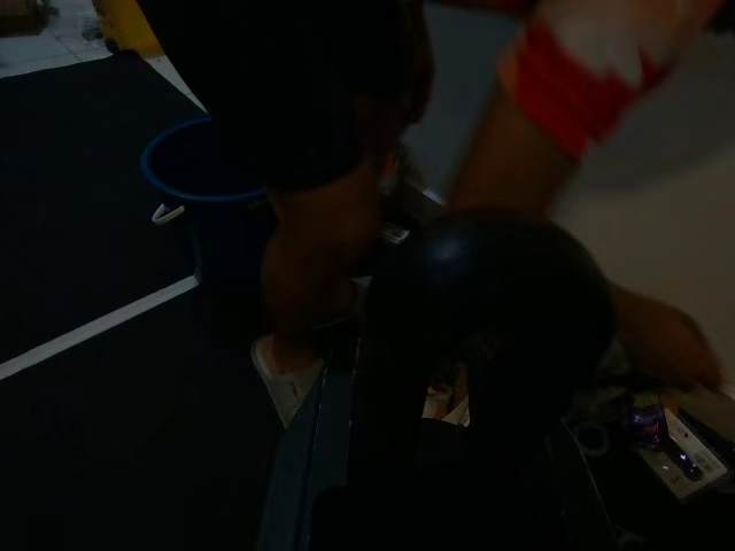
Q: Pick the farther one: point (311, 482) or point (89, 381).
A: point (89, 381)
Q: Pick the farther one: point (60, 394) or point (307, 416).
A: point (60, 394)
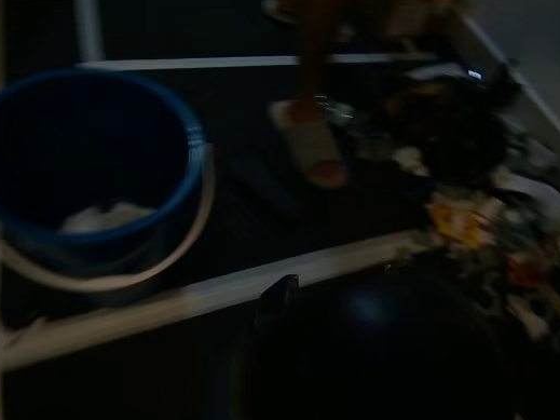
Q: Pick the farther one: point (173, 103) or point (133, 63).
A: point (133, 63)
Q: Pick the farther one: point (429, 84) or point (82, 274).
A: point (429, 84)
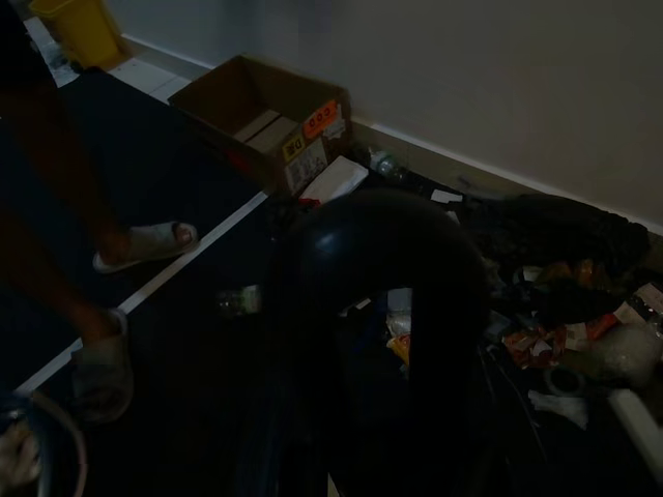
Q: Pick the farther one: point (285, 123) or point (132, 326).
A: point (285, 123)
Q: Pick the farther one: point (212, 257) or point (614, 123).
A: point (212, 257)
